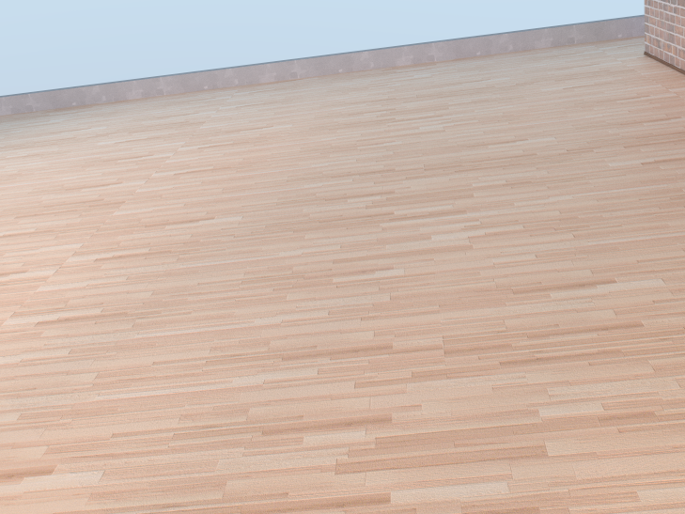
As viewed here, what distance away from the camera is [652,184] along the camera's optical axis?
9.62 ft

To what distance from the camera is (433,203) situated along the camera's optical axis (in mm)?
3079

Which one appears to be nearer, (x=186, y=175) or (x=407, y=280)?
(x=407, y=280)

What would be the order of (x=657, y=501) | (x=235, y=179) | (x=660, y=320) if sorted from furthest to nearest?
(x=235, y=179) > (x=660, y=320) > (x=657, y=501)

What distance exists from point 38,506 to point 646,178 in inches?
91.2

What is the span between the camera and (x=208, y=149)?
4470mm

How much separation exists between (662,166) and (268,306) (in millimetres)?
1662

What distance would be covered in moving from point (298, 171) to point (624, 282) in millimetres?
1896

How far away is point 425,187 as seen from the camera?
328 centimetres

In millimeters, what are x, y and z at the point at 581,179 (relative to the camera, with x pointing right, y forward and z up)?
(895, 3096, 289)

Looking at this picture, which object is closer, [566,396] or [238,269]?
[566,396]

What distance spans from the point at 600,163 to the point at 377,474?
209 centimetres

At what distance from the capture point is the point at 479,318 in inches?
84.2

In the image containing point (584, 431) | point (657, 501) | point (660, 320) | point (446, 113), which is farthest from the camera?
point (446, 113)

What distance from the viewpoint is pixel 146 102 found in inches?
247

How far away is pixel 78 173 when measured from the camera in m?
4.36

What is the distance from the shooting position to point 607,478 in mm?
1468

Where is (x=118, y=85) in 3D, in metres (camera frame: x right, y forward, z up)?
(-1.73, 6.52, 1.33)

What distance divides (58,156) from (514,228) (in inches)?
122

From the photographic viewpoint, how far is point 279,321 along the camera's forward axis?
90.3 inches

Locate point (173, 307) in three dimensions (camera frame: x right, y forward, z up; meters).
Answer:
(-0.50, 2.49, -0.15)

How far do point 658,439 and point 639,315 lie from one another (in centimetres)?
53

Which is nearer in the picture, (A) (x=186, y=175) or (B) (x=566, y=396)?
(B) (x=566, y=396)
